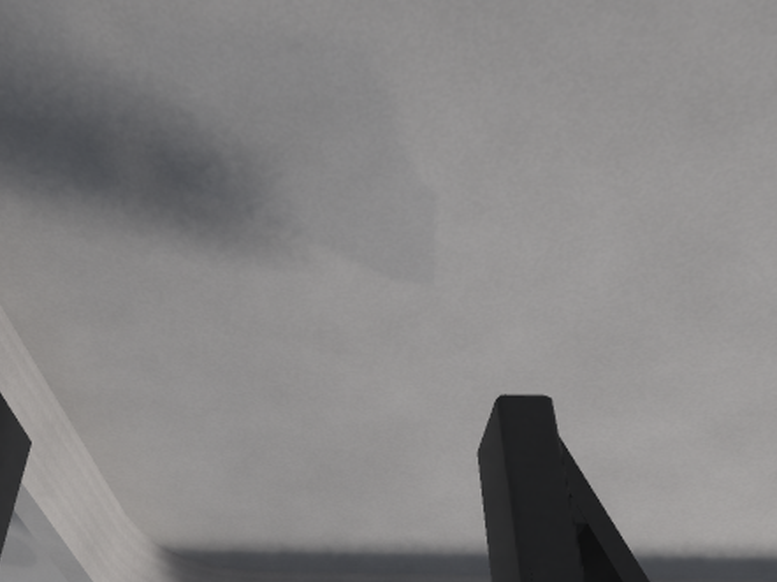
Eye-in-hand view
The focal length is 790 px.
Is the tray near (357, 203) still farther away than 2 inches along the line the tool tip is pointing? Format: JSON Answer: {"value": false}
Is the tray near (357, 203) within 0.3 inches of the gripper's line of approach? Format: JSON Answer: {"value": false}
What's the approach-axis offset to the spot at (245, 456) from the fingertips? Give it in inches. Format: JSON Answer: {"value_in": 0.9}
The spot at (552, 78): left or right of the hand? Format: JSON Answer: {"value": "right"}
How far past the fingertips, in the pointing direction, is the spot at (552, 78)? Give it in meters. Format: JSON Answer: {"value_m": 0.035}
